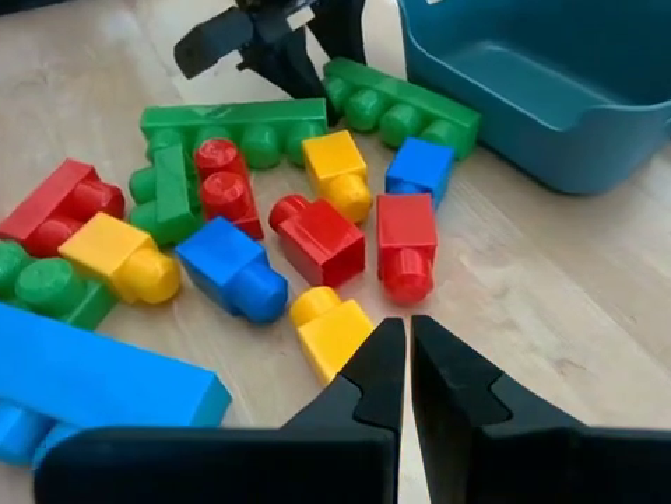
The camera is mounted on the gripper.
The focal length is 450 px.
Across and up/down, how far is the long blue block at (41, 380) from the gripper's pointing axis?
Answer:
left by 5.9 in, down by 2.5 in
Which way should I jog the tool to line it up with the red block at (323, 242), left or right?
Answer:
left
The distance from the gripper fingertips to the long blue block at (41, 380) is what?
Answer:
about 6.9 in
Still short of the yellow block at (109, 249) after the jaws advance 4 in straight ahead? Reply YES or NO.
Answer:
YES
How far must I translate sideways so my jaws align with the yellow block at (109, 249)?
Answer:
left by 5.7 in
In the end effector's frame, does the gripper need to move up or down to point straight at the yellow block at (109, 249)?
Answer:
down
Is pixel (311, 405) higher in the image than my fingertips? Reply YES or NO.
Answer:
NO
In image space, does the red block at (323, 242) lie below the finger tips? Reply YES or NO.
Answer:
NO
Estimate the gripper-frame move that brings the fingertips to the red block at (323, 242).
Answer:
left by 1.2 in, down by 0.9 in, forward by 5.1 in
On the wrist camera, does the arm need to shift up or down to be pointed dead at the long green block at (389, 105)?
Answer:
up
